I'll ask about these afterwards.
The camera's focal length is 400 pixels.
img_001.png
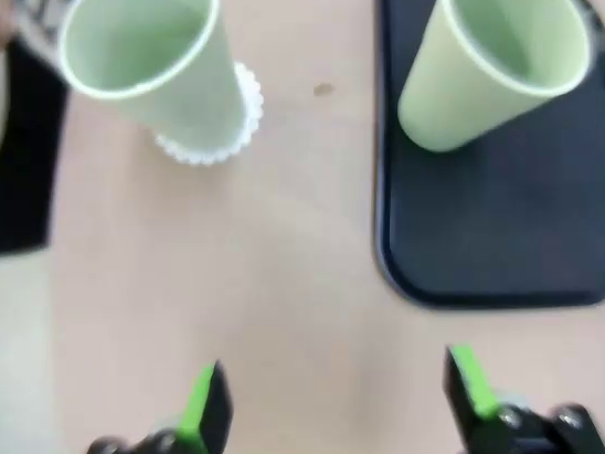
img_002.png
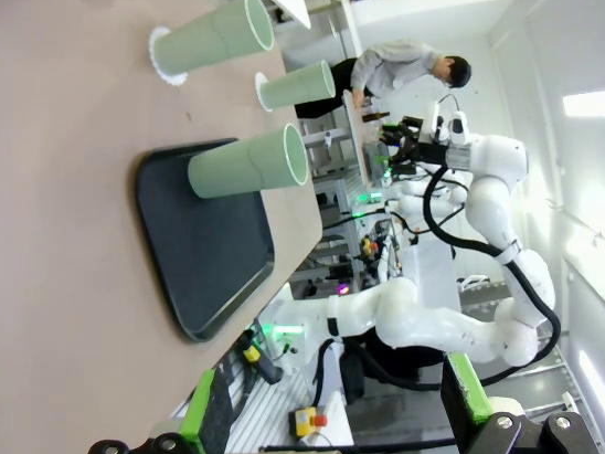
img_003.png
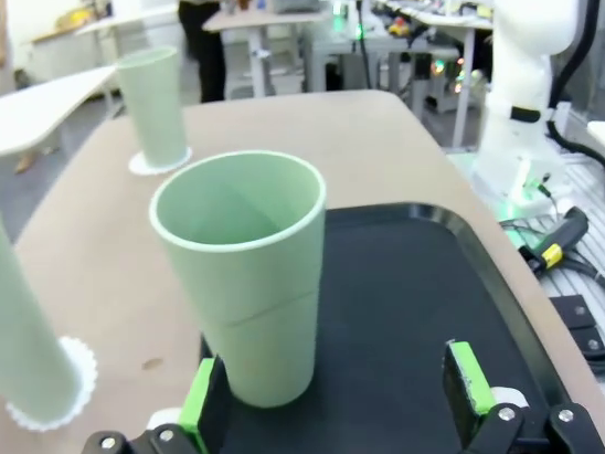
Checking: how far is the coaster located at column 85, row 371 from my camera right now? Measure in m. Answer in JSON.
{"value_m": 0.291}
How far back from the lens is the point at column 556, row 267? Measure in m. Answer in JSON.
{"value_m": 0.541}
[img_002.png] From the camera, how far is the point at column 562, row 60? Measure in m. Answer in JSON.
{"value_m": 2.862}
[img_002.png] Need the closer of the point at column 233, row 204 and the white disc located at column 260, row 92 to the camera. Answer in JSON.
{"value": "point at column 233, row 204"}
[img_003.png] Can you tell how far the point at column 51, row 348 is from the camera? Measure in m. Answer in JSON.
{"value_m": 0.243}
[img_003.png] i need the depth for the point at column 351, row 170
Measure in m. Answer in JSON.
{"value_m": 0.517}
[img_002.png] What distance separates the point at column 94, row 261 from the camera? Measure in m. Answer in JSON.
{"value_m": 0.378}
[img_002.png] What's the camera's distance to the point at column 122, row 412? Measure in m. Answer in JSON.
{"value_m": 0.365}
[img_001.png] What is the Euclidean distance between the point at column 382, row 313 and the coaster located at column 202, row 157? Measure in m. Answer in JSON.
{"value_m": 0.192}
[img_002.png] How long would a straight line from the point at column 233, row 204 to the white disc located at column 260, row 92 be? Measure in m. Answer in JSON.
{"value_m": 0.337}
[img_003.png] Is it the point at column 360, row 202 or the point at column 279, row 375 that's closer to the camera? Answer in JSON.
{"value": "point at column 279, row 375"}
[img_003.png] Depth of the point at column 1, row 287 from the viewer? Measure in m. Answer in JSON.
{"value_m": 0.189}
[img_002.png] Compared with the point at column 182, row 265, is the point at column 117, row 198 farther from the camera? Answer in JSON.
{"value": false}
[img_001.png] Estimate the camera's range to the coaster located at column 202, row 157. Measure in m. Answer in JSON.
{"value_m": 0.319}
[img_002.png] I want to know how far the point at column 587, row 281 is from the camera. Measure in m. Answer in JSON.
{"value_m": 3.065}
